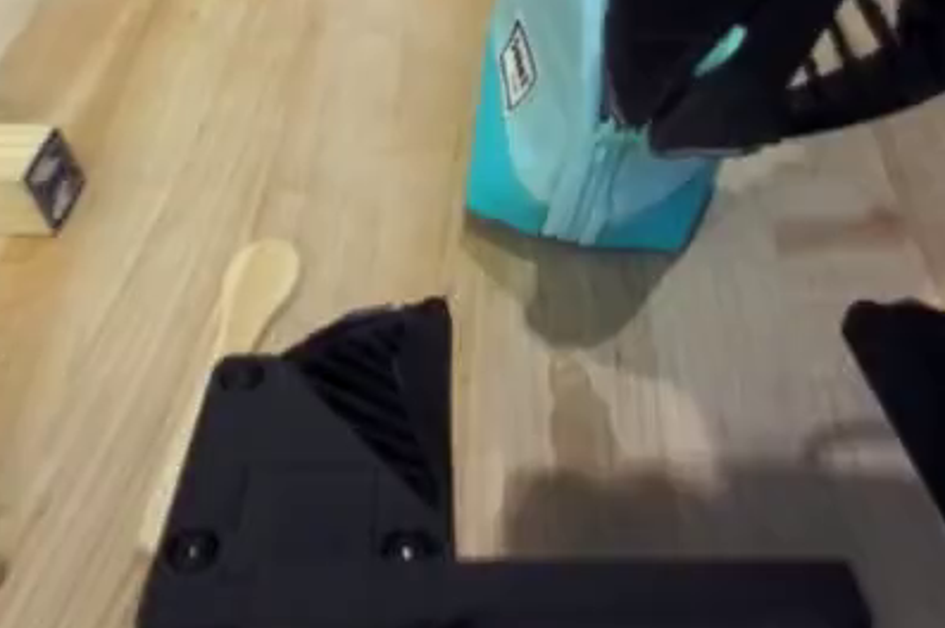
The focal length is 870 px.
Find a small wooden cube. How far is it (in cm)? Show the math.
Location: (15, 179)
Opposite edges: (14, 124), (14, 234)
Span in the image = 234 − 124 = 110 px
True span ≈ 3.9 cm
Depth = focal length × true span ÷ span in the image = 870 × 3.9 ÷ 110 = 30.8 cm
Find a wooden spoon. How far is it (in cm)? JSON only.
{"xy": [263, 267], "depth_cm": 29.4}
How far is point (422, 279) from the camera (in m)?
0.292
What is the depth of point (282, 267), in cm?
29.4
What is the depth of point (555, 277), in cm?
28.9
